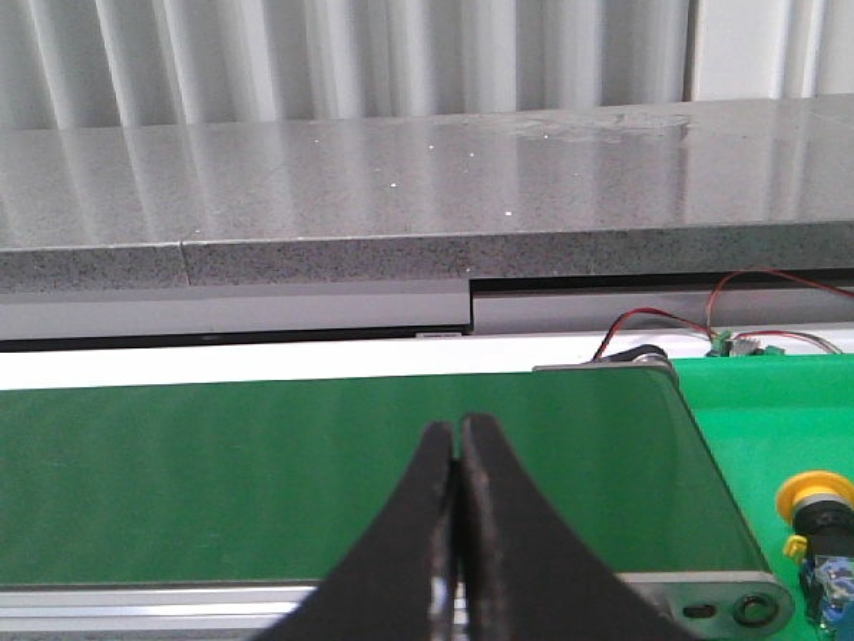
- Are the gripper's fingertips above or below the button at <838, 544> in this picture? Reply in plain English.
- In the picture, the gripper's fingertips are above the button at <838, 544>.
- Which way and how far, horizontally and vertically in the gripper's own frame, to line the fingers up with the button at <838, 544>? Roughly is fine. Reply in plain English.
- Shift 17cm right and 16cm down.
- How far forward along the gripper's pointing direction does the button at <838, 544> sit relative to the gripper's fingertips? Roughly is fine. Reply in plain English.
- 17cm more.
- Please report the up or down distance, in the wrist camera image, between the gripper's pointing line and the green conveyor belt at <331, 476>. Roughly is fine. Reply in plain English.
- 13cm down in the tool frame.
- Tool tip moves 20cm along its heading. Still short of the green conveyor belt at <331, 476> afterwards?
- no
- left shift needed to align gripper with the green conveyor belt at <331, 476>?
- yes
